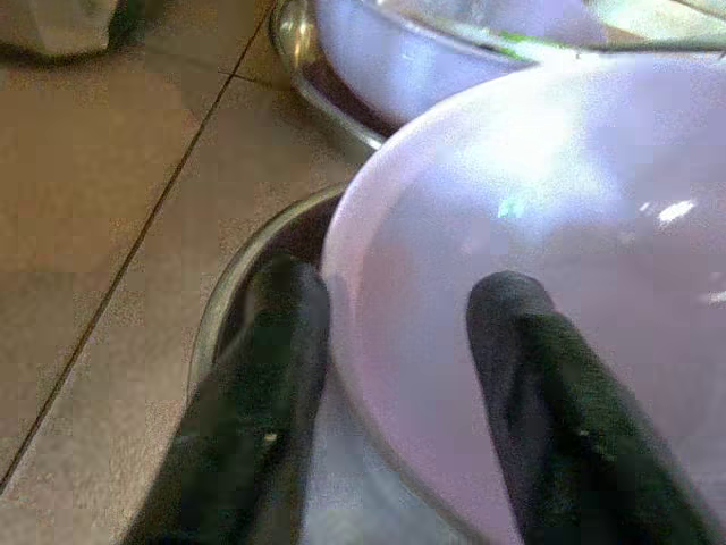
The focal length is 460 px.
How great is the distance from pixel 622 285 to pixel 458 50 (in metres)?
0.106

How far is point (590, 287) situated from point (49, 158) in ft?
0.689

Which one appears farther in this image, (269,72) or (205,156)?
(269,72)

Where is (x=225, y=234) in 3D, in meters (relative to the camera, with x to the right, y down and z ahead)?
(-0.052, -0.014, 0.171)

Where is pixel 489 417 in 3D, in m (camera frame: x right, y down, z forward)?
(0.023, 0.028, 0.086)

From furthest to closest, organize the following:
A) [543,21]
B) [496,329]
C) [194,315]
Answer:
[543,21], [194,315], [496,329]

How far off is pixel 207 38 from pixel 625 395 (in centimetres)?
25.0

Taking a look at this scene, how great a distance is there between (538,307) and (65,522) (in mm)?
121

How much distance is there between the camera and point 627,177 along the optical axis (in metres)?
0.164

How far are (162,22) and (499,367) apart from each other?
0.245 meters

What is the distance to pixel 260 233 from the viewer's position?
0.515 feet

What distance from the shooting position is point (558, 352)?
0.070 meters

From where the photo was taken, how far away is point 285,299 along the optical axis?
8.5 centimetres

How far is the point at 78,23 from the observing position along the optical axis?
0.180 m

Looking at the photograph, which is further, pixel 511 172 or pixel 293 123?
pixel 293 123

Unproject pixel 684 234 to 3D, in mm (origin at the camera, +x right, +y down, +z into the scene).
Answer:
(113, -13, 162)

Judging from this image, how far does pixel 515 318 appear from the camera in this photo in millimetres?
81

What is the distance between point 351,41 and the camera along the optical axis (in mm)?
180

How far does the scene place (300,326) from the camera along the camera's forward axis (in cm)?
7.7

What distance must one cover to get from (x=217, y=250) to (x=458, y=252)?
87 mm

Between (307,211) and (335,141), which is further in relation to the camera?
(335,141)

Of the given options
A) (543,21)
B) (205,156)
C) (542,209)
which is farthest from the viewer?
(543,21)

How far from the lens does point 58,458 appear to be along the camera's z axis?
0.118m
